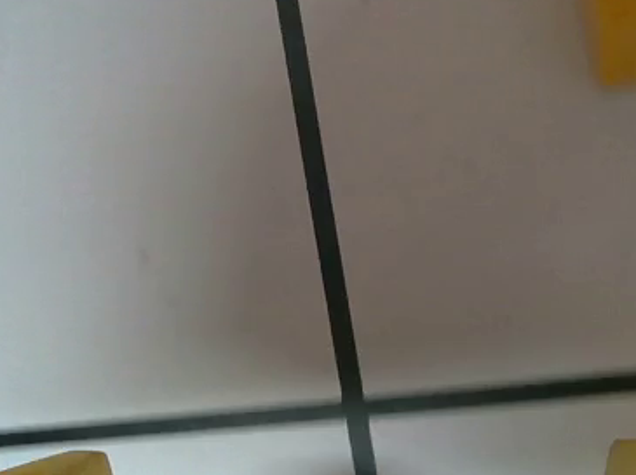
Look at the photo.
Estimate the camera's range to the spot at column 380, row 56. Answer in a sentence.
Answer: The z-distance from the camera to the spot at column 380, row 56 is 11.5 cm.
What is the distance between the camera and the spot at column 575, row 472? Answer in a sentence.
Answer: Judging by eye, the spot at column 575, row 472 is 11.2 cm from the camera.
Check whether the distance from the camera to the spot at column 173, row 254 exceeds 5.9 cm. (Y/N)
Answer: Y
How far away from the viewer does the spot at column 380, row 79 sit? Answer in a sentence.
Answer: The spot at column 380, row 79 lies at roughly 11.5 cm from the camera.
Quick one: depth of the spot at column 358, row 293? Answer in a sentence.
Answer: The camera is separated from the spot at column 358, row 293 by 11.9 cm.
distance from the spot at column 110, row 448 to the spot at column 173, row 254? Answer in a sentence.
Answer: The direct distance between the spot at column 110, row 448 and the spot at column 173, row 254 works out to 4.1 cm.
